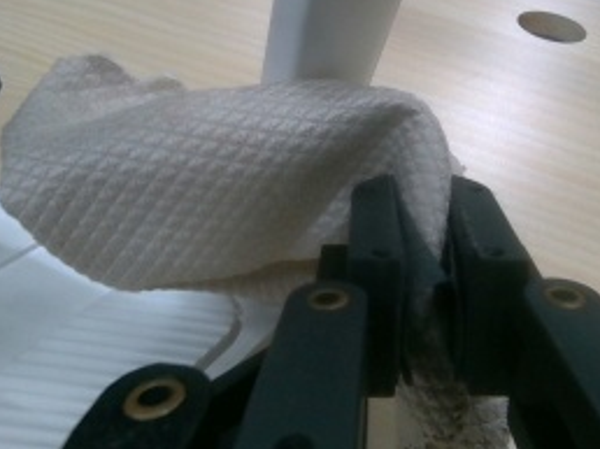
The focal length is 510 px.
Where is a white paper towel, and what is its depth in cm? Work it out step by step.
Location: (175, 187)
Edge pixels: (2, 161), (444, 208)
Size in pixels = sqrt((444 - 2)^2 + (208 - 161)^2) = 444 px
True size: about 7.7 cm
Distance = focal length * true size / size in pixels = 510 * 7.7 / 444 = 8.8 cm
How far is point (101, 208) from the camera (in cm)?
8.8
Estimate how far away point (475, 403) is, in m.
0.081
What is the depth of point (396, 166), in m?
0.100
